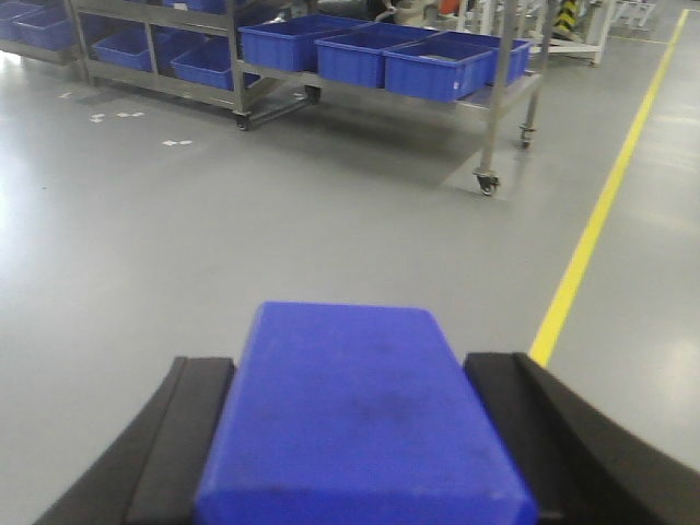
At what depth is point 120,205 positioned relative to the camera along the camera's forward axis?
2262 mm

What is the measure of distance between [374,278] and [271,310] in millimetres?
1729

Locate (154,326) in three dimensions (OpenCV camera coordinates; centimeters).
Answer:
(-56.8, 24.2, 159.7)

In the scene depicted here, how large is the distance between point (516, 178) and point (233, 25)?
1.623 metres

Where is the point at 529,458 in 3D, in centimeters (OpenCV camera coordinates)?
(2.9, 3.5, 8.8)

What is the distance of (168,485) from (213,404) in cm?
2.0

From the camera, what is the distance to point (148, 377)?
4.652 feet

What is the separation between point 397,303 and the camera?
1.723 metres

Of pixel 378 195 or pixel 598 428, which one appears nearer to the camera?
pixel 598 428

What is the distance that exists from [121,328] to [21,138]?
1840mm

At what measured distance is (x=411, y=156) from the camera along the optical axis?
2.789 metres

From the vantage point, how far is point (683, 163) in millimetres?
2764

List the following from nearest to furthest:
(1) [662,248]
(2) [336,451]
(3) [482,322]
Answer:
(2) [336,451] → (3) [482,322] → (1) [662,248]

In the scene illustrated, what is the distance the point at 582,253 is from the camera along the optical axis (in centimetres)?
200.9

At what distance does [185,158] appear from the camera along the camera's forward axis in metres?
2.697

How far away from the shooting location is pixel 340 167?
264.8 cm

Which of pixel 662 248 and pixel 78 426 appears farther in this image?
pixel 662 248

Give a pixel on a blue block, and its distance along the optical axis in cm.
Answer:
(361, 405), 8.9 cm
